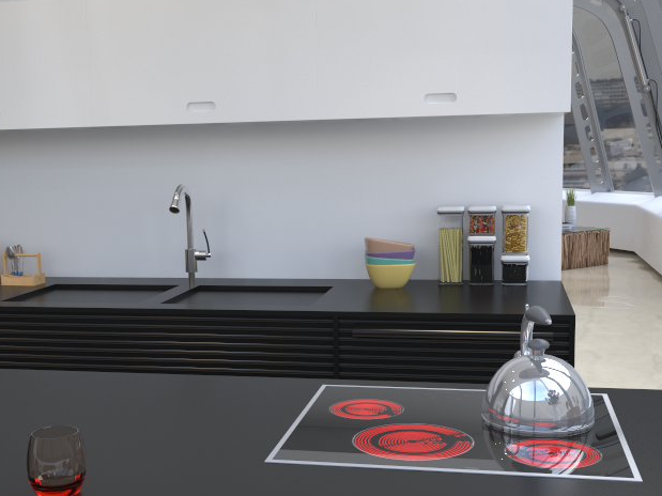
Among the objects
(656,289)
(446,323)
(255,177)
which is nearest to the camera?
(446,323)

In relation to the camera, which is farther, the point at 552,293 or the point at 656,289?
the point at 656,289

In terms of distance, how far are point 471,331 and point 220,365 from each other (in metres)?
0.89

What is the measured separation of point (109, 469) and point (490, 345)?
1795 mm

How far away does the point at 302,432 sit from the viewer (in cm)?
185

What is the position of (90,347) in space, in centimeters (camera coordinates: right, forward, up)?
(-89, 344, -37)

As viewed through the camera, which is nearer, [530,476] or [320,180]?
[530,476]

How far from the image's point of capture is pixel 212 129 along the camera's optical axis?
4105 mm

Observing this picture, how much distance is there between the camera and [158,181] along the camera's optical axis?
4.17 metres

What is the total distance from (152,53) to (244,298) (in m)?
1.04

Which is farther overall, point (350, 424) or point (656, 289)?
point (656, 289)

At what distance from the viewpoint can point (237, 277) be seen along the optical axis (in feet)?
13.6

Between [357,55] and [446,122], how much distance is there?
0.53 metres

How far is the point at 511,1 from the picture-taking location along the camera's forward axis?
11.5 ft

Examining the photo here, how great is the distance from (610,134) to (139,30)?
10055 millimetres

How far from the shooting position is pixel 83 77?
382cm

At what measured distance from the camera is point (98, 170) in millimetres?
4215

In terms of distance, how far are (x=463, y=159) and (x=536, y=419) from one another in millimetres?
2218

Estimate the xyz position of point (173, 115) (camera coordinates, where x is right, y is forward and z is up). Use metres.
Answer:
(-0.63, 3.77, 0.53)

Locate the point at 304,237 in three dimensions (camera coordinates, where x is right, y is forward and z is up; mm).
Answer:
(-116, 4084, 43)

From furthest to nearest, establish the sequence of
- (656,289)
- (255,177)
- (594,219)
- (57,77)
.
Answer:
1. (594,219)
2. (656,289)
3. (255,177)
4. (57,77)

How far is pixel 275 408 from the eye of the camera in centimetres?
203

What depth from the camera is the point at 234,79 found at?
12.2ft
